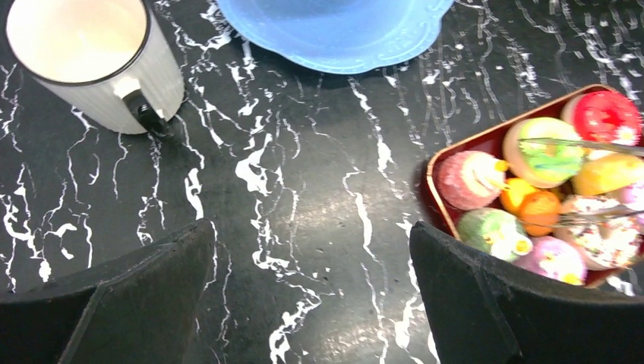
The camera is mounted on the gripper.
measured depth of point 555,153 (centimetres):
29.9
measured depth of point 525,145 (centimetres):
29.8
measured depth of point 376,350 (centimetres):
27.9
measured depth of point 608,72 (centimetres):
36.7
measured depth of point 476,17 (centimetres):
36.3
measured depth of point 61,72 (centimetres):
20.1
